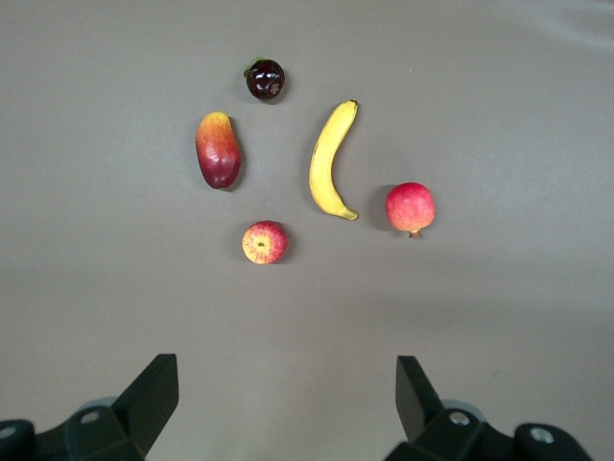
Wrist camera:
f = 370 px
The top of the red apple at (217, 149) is 54 millimeters above the work surface.
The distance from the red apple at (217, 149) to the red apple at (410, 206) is 310 millimeters.
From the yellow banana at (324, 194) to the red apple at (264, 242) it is 123 millimeters.
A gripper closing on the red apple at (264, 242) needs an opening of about 71 millimeters.
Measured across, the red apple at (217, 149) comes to 65 millimeters.
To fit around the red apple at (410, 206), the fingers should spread 78 millimeters.
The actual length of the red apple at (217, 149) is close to 111 millimeters.
